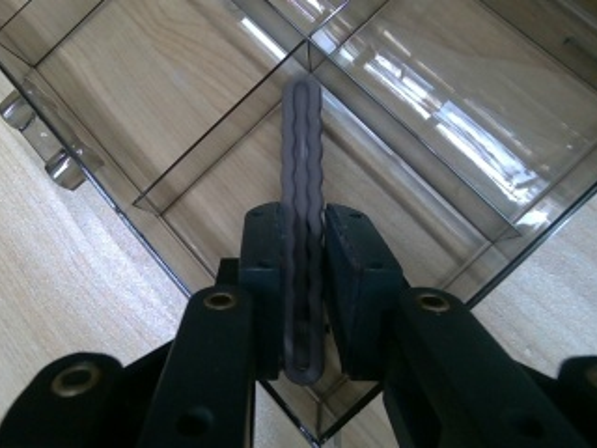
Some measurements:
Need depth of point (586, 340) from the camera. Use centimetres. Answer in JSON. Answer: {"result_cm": 11.2}
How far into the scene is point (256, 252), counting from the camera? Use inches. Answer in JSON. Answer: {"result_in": 3.1}
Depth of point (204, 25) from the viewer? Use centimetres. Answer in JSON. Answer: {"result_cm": 13.2}
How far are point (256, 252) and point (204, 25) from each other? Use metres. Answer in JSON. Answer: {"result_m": 0.093}
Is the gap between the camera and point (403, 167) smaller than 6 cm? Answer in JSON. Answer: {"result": false}
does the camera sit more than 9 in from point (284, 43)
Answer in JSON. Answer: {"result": false}
